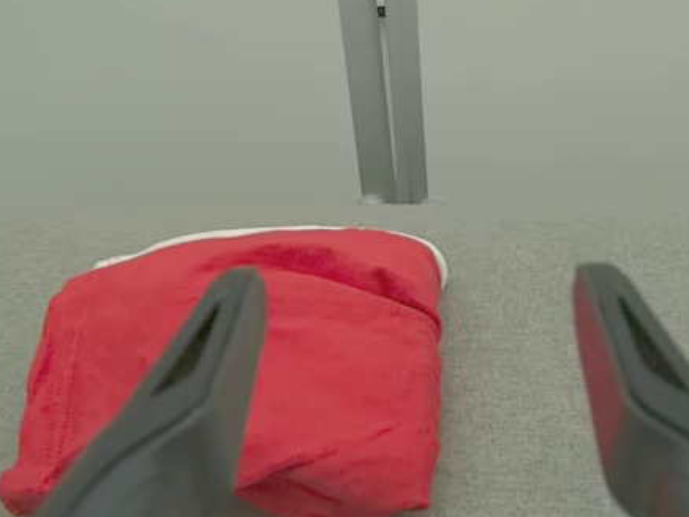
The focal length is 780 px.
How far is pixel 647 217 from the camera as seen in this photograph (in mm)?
459

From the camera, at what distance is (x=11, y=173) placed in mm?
970

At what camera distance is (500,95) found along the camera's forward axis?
0.765m

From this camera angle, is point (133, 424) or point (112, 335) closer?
point (133, 424)

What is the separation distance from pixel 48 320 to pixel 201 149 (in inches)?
21.84

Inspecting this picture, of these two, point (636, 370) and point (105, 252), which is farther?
point (105, 252)

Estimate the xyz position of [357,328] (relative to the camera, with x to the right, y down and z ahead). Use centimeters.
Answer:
(0.6, 2.8, 31.1)

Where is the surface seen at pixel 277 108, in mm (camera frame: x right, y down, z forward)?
(-70, -161, 842)

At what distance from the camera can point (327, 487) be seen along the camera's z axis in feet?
0.841

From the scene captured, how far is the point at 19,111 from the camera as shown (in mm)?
925

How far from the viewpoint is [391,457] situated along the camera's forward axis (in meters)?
0.263

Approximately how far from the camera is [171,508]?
79mm

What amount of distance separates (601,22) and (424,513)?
0.572m

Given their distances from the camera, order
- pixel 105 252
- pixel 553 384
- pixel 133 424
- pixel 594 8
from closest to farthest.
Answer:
pixel 133 424, pixel 553 384, pixel 105 252, pixel 594 8

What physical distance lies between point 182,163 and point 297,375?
25.79 inches

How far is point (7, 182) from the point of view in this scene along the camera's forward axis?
97.9 centimetres

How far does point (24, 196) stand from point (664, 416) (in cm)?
98.8

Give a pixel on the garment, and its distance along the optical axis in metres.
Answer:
(327, 372), 0.291 metres
